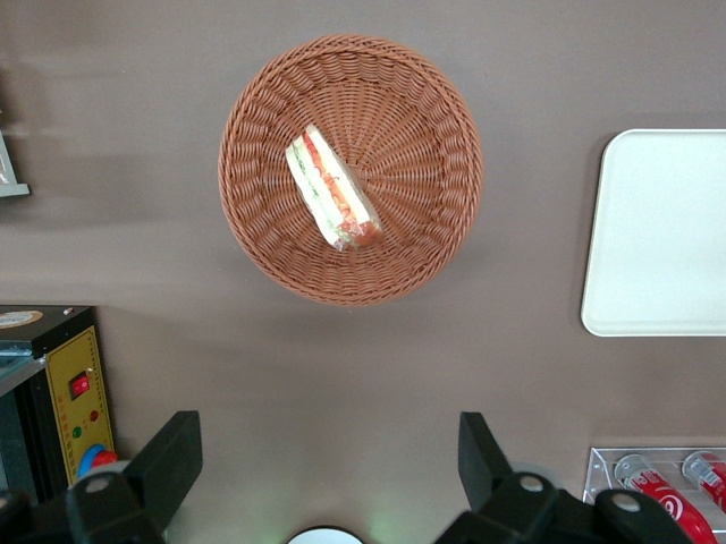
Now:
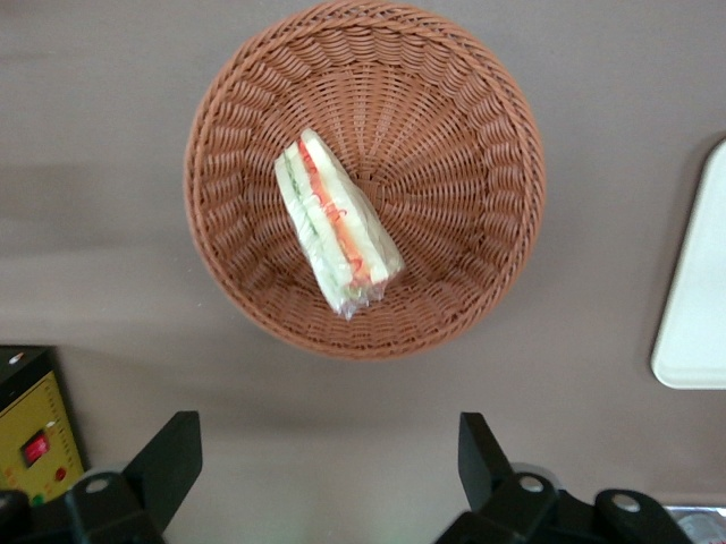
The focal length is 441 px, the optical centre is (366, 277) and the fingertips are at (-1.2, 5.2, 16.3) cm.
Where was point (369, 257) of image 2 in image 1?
[355, 207]
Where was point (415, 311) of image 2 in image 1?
[391, 268]
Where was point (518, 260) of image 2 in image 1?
[467, 222]
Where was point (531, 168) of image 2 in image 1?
[472, 152]
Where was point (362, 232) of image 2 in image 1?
[350, 191]
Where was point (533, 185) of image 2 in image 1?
[474, 164]
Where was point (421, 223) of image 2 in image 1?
[395, 199]
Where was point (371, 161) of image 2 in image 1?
[357, 150]
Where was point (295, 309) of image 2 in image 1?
[297, 267]
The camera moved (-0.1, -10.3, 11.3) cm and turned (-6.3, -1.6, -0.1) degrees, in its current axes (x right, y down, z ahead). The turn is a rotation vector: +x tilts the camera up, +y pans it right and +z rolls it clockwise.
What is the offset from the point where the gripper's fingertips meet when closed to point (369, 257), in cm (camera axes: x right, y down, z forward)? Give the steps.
In image 1: (355, 207)
Lens distortion: small
With the camera's turn undone = (355, 207) rotated by (6.3, 1.6, 0.1) degrees = (367, 156)
Shift in y = 156 - 257 = -101 px
Pixels from centre = 156 - 277 = -121 px
Depth = (focal length × move down - pixels from centre × move ahead) / shift = (441 × (-10.3) - (-121) × 11.3) / (-101) = (-4542.3 - (-1367.3)) / (-101) = -3175 / (-101) = 31.4 cm
Right of the camera = (x - centre x) × depth / focal length = (369 - 366) × 31.4 / 441 = 0.2 cm
Down from the camera = (y - centre y) × depth / focal length = (257 - 277) × 31.4 / 441 = -1.4 cm
From the fingertips = (right, down, depth) - fingertips = (0.2, -1.4, 31.4) - (-1.2, 5.2, 16.3) = (1.4, -6.6, 15.1) cm
If I closed now, would that point be between the fingertips? no
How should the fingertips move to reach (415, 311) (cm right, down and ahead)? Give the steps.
In image 1: (391, 268)
Lens distortion: small
With the camera's turn undone = (391, 268) rotated by (6.3, 1.6, 0.1) degrees = (404, 219)
Shift in y = 219 - 311 = -92 px
Pixels from centre = 219 - 277 = -58 px
Depth = (focal length × move down - pixels from centre × move ahead) / shift = (441 × (-10.3) - (-58) × 11.3) / (-92) = (-4542.3 - (-655.4)) / (-92) = -3886.9 / (-92) = 42.2 cm
Right of the camera = (x - centre x) × depth / focal length = (415 - 366) × 42.2 / 441 = 4.7 cm
Down from the camera = (y - centre y) × depth / focal length = (311 - 277) × 42.2 / 441 = 3.3 cm
From the fingertips = (right, down, depth) - fingertips = (4.7, 3.3, 42.2) - (-1.2, 5.2, 16.3) = (5.9, -1.9, 25.9) cm
If I closed now, would that point be between the fingertips? no
